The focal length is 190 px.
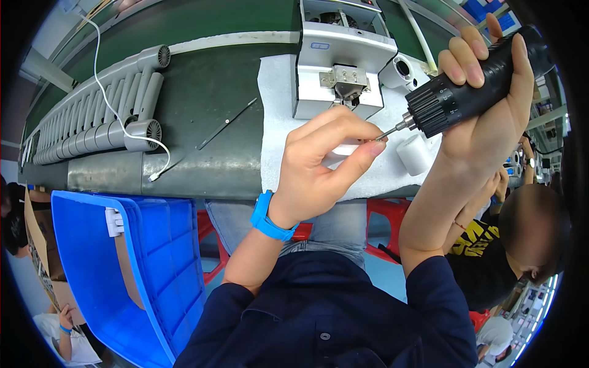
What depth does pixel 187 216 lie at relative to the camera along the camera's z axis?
517 mm

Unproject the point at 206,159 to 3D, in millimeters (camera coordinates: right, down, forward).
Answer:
(-136, -35, 296)

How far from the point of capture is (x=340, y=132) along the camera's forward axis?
4.76 inches

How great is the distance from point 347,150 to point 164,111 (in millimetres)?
345

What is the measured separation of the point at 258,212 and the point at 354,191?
0.182 metres

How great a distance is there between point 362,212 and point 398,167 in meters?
0.214

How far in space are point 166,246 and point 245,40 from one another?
50.3 cm

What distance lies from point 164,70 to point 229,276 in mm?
427

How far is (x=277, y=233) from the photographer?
0.624ft

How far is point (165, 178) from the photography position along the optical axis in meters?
0.289

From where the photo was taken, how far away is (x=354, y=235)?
468 millimetres

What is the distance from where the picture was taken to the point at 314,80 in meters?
0.225

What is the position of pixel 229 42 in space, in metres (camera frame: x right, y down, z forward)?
(-0.120, -0.282, 0.297)

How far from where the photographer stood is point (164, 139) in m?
0.293

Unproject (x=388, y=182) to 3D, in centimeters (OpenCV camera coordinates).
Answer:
(18.1, 0.5, 30.9)

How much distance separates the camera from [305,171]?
5.41 inches

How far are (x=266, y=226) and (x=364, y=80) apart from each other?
0.214 m

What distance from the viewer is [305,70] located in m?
0.223
